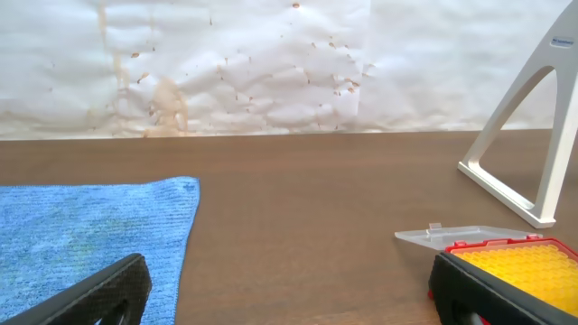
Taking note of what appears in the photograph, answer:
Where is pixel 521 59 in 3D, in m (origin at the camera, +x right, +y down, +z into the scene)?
(0.528, -0.231, 0.642)

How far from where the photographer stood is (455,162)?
54.5 cm

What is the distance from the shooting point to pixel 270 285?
0.29 meters

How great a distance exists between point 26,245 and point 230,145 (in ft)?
1.09

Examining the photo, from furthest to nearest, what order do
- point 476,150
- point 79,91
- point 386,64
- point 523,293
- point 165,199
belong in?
point 386,64 → point 79,91 → point 476,150 → point 165,199 → point 523,293

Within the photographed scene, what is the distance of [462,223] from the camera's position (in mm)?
390

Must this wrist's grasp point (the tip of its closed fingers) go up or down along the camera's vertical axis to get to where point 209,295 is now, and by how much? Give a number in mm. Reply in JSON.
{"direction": "down", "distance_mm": 91}

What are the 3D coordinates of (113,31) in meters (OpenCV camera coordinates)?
(-0.291, -0.227, 0.498)

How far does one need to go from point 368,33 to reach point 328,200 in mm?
353

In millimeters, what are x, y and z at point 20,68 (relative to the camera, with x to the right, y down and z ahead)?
(-454, -164, 502)

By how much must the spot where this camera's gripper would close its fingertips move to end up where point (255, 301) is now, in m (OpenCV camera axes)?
(-0.027, 0.095, 0.180)

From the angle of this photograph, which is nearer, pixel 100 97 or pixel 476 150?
pixel 476 150

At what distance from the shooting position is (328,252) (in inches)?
13.25

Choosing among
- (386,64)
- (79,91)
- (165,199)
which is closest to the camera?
(165,199)

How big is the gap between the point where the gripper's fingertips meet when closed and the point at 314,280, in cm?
22.4

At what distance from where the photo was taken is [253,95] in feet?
1.91

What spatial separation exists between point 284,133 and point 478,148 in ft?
1.16

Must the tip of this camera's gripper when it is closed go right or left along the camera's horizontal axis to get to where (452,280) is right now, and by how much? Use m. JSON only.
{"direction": "right", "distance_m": 0.047}

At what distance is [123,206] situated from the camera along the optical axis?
1.272ft

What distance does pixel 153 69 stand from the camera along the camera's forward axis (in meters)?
0.54

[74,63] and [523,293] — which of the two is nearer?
[523,293]

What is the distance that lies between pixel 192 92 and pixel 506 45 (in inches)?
26.28

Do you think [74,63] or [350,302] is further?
[74,63]

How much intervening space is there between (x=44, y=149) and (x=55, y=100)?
9.1 cm

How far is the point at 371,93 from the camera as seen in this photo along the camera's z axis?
0.62m

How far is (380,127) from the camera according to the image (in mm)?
660

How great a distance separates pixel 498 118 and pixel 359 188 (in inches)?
9.21
